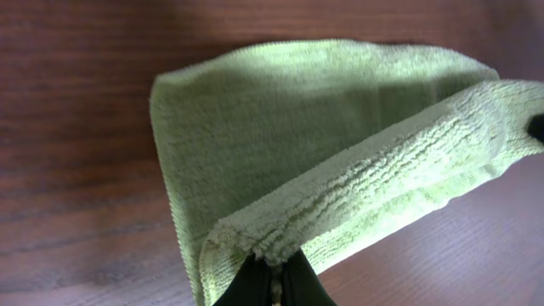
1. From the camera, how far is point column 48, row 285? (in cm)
12.0
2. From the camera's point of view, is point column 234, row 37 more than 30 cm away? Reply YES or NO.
NO
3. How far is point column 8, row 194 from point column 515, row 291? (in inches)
16.9
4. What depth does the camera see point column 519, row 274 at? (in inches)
11.7
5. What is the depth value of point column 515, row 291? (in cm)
29.1
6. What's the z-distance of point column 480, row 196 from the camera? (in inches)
10.6
